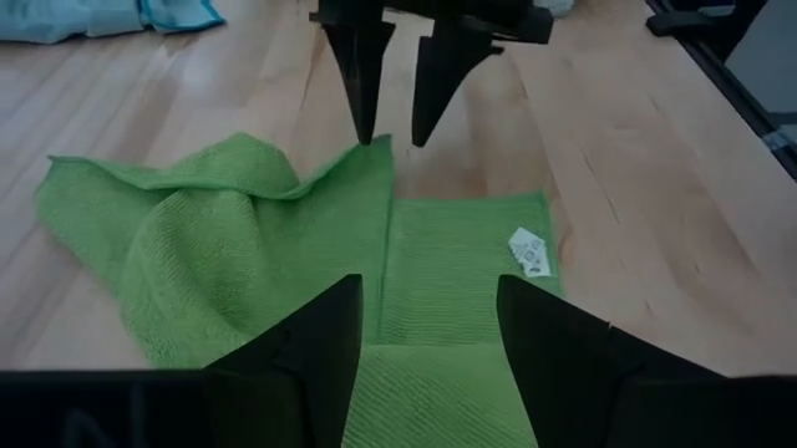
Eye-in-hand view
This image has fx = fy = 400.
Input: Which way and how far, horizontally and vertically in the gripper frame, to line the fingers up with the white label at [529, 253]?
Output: Right by 64 millimeters, down by 37 millimeters.
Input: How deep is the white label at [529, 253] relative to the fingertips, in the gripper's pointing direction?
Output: 118 millimeters.
